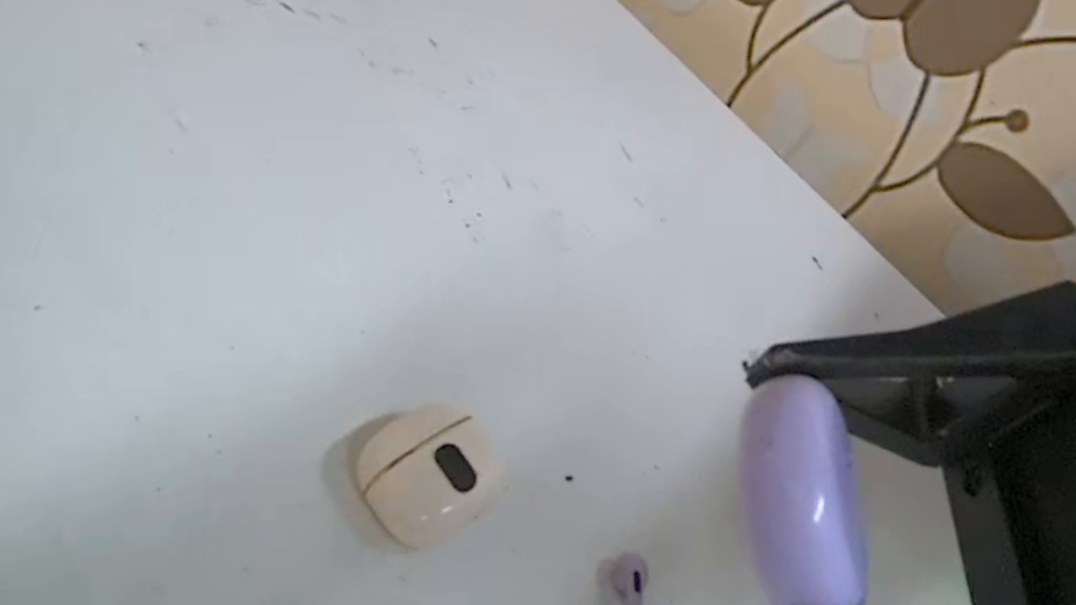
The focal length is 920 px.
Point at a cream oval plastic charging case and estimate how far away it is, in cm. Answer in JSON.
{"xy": [427, 472], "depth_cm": 32.8}
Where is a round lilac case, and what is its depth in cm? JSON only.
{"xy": [801, 496], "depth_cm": 19.2}
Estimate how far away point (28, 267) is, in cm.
32.2
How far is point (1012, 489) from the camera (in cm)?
23.2
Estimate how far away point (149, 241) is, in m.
0.358
